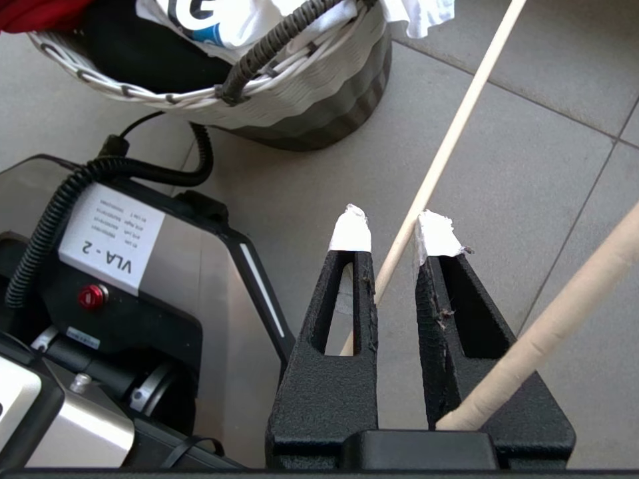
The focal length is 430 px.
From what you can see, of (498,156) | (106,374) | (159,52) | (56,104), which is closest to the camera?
(159,52)

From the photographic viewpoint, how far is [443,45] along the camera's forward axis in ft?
2.13

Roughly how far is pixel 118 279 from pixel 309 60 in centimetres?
31.6

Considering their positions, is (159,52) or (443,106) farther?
(443,106)

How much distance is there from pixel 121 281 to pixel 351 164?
1.203ft

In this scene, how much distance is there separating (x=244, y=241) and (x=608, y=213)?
1.729 feet

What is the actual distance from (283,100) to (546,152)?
441mm

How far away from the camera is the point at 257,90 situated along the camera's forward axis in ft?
1.13

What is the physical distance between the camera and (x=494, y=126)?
0.64m

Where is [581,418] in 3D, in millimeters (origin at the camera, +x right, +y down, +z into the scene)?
(400, 273, 626)

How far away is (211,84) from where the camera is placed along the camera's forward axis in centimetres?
36.6

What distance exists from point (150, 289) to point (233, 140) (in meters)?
0.32

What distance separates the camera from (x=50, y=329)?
1.836ft

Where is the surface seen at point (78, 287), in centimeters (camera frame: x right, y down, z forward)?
(-26.7, 5.3, 50.5)

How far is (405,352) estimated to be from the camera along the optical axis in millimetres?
679

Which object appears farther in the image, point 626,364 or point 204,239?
point 626,364

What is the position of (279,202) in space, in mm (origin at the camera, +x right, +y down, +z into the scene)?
(-62, -59, 708)

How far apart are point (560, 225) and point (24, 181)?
699 millimetres

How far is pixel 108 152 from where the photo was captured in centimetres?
51.7

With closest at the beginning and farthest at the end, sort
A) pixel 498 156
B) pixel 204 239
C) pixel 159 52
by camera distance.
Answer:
pixel 159 52
pixel 204 239
pixel 498 156

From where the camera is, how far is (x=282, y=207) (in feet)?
2.32

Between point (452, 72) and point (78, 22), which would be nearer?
point (78, 22)

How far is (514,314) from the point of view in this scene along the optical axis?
641 millimetres
